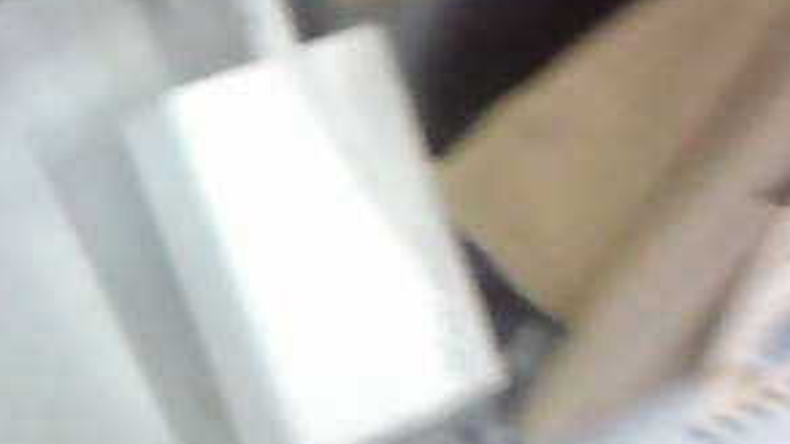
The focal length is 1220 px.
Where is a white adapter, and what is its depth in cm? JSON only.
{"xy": [334, 307], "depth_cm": 20.4}
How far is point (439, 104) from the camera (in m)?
0.253
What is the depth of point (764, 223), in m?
0.182
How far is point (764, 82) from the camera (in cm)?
15.8
